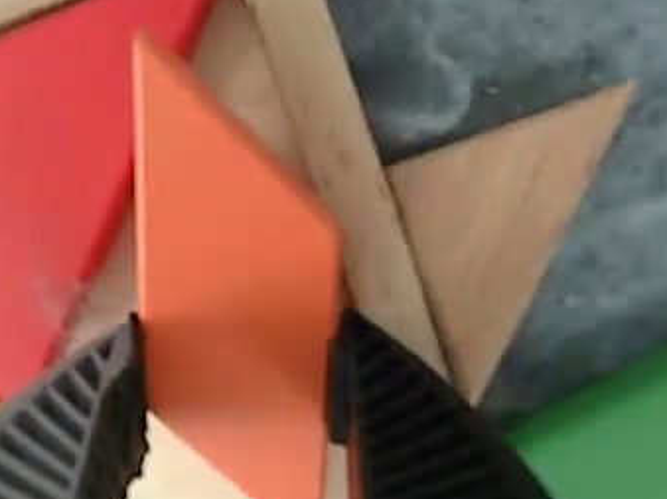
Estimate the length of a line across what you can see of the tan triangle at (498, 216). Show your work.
True span ≈ 2.4 cm
Edge pixels: (394, 164), (556, 245)
Apparent span = sqrt((556 - 394)^2 + (245 - 164)^2) = 181 px
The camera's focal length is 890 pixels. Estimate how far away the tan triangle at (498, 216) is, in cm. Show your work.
Depth = focal length * true span / apparent span = 890 * 2.4 / 181 = 11.8 cm
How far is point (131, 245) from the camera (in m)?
0.127
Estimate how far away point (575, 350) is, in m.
0.129
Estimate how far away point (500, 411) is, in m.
0.132
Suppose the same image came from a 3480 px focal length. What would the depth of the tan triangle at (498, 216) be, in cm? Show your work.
Depth = focal length * true span / apparent span = 3480 * 2.4 / 181 = 46.1 cm
